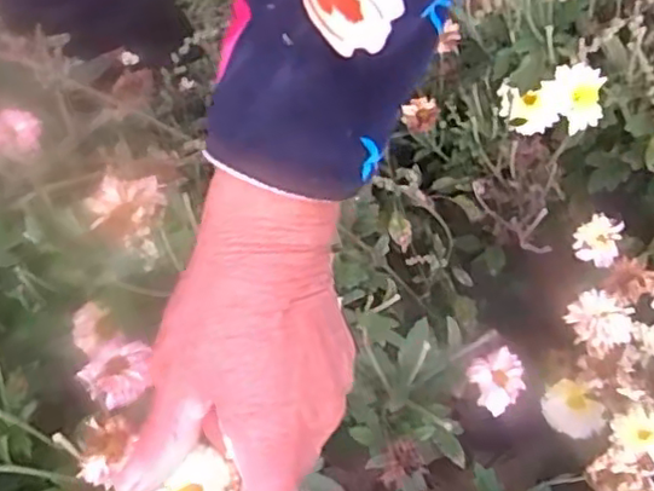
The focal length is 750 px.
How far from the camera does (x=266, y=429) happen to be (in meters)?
0.267

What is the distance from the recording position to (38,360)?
0.380 m

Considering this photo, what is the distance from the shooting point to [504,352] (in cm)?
41.9

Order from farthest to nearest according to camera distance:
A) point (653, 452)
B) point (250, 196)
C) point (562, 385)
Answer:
point (562, 385), point (653, 452), point (250, 196)

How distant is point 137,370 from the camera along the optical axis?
1.112ft

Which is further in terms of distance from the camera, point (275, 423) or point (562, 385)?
point (562, 385)

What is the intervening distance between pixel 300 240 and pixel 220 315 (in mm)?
39

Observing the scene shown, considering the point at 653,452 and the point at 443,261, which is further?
the point at 443,261

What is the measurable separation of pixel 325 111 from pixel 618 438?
303 mm

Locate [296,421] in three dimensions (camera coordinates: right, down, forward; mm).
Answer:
(-11, 63, 270)

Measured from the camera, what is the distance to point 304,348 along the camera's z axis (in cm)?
27.4

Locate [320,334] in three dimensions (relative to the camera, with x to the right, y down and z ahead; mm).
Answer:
(-2, 33, 283)

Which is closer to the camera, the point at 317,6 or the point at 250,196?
the point at 317,6

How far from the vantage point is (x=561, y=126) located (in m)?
0.546

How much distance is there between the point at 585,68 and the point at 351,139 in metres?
0.249

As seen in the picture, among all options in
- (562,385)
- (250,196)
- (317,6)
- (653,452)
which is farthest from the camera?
(562,385)

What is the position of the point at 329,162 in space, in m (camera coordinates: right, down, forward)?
(0.001, -0.028, 0.255)

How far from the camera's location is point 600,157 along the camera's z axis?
559 millimetres

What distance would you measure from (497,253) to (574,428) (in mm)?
157

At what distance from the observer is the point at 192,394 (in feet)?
0.907

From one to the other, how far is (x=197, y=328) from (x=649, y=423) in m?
0.300

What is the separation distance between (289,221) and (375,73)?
0.059 metres

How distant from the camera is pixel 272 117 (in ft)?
0.805
